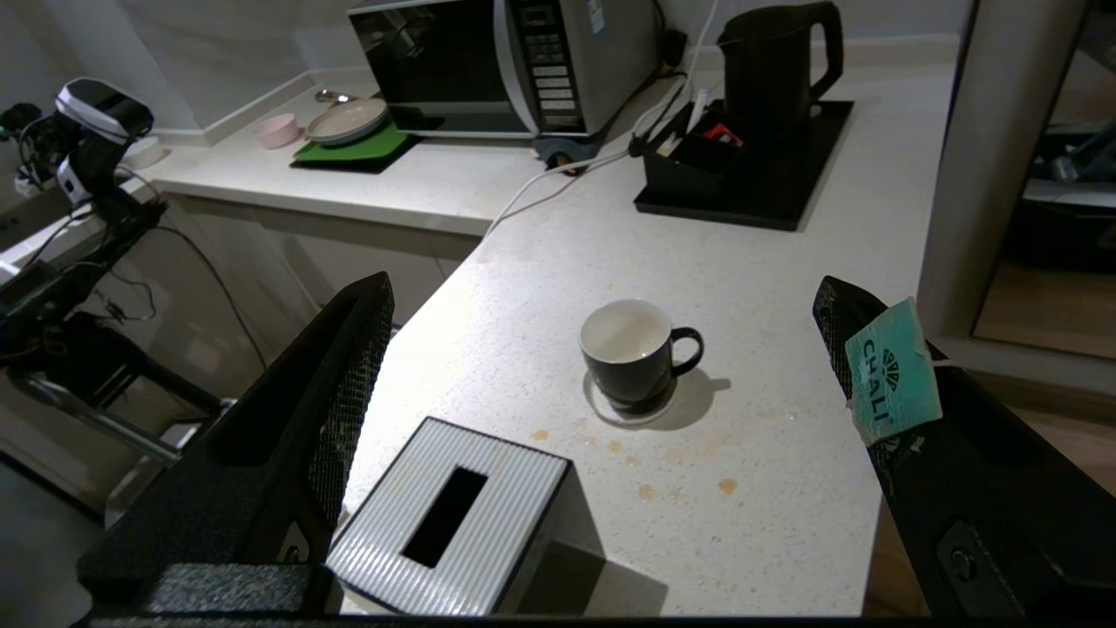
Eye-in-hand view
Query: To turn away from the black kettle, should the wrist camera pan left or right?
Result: left
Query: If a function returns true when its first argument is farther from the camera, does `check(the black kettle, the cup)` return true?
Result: yes
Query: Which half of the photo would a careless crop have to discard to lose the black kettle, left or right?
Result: right
